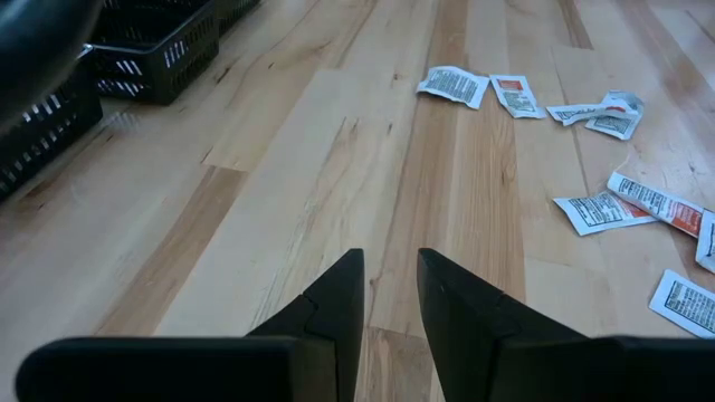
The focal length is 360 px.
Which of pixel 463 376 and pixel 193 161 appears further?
pixel 193 161

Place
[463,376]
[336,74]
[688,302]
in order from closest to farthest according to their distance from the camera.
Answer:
[463,376] → [688,302] → [336,74]

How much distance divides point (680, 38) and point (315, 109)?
0.415 metres

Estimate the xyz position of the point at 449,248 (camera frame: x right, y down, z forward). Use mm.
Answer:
(52, 25, 209)

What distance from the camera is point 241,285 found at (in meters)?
0.191

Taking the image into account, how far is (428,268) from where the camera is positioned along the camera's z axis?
0.302 feet

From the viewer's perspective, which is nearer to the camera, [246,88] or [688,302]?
[688,302]

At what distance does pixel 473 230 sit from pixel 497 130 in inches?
4.18

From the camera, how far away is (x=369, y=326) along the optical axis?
0.177 metres

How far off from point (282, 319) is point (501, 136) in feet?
0.839

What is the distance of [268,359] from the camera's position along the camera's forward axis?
0.035m

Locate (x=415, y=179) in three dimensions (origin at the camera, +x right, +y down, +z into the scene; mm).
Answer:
(37, -17, 245)

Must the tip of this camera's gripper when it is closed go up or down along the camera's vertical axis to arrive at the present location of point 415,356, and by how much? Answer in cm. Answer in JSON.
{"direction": "down", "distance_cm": 5.2}

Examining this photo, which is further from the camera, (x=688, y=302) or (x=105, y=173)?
(x=105, y=173)

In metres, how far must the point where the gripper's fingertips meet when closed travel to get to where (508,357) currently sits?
0.056

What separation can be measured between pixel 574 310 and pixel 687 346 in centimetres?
17.3

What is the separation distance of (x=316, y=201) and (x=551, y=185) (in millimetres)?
157

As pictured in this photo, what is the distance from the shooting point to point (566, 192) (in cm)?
23.8

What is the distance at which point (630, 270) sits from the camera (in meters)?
0.199

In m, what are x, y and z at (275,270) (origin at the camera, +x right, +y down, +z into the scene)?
(-0.046, 0.036, 0.197)

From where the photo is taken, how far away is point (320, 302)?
0.231 ft

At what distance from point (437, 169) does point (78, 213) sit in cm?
23.2

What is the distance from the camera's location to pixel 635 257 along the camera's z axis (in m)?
0.205

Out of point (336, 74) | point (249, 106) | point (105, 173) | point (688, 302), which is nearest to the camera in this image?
point (688, 302)

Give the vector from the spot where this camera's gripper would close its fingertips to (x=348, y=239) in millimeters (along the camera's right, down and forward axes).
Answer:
(-17, 1, 102)

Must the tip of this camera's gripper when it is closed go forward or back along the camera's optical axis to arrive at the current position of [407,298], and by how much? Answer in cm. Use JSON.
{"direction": "forward", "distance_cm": 7.8}

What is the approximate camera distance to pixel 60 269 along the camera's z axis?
0.196 meters
